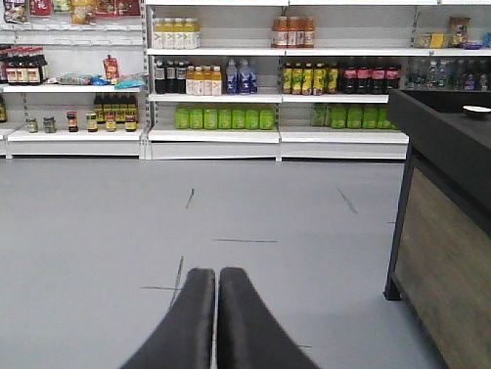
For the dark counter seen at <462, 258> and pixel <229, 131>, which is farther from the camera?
Pixel <229, 131>.
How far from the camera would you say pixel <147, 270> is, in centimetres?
~190.5 cm.
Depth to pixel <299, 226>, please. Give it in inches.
~91.1 in.
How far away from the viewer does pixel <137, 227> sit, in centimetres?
~226.1 cm.
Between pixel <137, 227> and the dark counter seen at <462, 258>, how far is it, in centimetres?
~146.0 cm.
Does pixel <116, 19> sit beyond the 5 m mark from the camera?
No.
